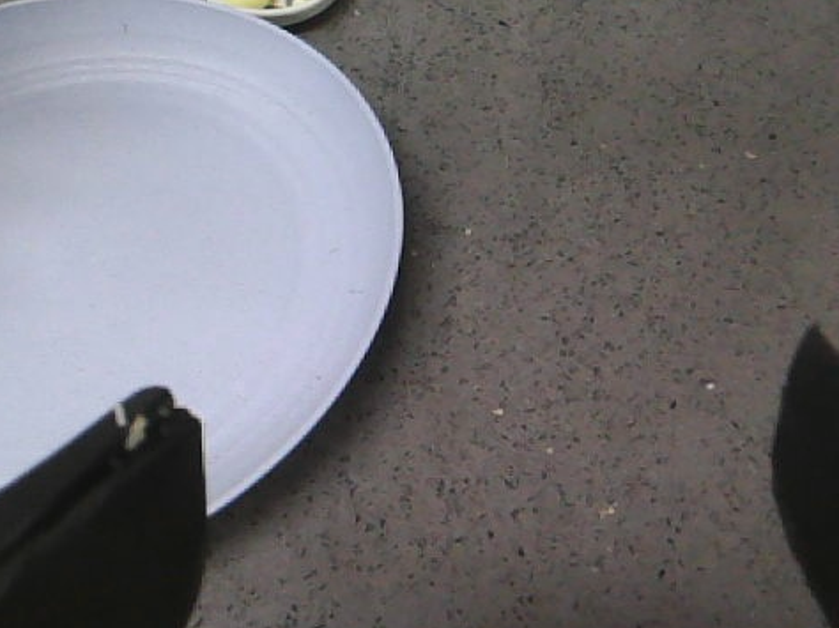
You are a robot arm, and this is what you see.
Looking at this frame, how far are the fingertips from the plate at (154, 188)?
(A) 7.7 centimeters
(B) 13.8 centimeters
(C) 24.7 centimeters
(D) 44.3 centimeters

C

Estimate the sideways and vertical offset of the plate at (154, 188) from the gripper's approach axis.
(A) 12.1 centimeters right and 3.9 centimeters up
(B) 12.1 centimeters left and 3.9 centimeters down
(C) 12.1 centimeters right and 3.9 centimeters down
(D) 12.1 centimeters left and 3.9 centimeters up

B

